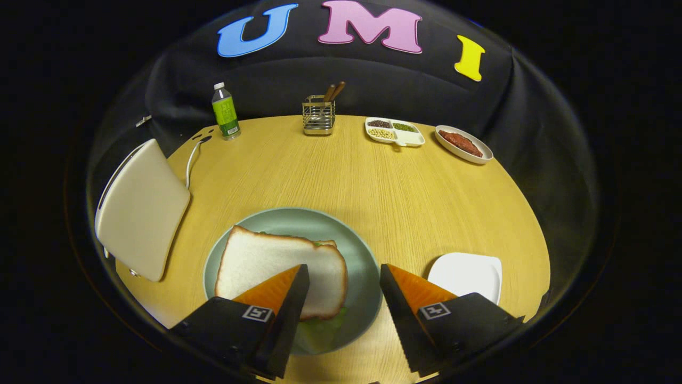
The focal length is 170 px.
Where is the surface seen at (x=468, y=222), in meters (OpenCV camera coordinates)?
(0.214, 0.046, 0.248)

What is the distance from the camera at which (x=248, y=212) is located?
24.9 cm

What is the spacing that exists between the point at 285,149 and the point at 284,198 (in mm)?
169

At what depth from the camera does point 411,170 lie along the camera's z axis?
33.6cm

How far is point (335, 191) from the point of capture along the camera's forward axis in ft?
0.950

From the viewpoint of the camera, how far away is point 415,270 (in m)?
0.201

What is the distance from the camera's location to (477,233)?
0.231 metres

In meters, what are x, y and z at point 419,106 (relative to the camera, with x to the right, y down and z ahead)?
(0.276, -0.397, 0.525)

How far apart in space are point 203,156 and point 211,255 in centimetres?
38.9

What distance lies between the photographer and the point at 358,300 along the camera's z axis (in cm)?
15.7

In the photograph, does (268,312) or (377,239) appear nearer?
(268,312)

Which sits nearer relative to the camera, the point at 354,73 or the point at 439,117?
the point at 354,73

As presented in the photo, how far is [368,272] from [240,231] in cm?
15.0

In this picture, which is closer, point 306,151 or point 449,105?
point 306,151

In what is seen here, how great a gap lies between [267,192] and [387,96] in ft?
1.767

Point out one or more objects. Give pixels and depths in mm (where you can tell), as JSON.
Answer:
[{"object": "leafy greens", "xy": [322, 325], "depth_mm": 131}, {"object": "small white tray", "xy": [469, 272], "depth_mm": 182}, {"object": "cream-coloured toaster", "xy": [141, 208]}, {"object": "grey-green plate", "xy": [362, 266], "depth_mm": 183}, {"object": "green-labelled bottle", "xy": [225, 111], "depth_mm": 353}]

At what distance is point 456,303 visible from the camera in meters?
0.064

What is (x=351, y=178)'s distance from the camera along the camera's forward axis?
1.026 feet
